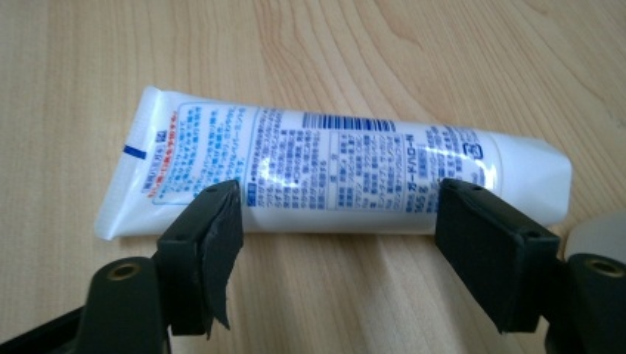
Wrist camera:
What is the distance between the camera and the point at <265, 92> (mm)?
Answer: It's 144 millimetres away.
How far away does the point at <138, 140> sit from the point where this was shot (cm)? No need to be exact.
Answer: Its depth is about 12 centimetres.
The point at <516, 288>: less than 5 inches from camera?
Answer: Yes.
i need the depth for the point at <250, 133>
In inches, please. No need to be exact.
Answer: Roughly 5 inches.
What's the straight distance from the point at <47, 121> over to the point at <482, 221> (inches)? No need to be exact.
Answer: roughly 6 inches
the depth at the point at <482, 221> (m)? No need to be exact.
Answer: It's roughly 0.07 metres from the lens.
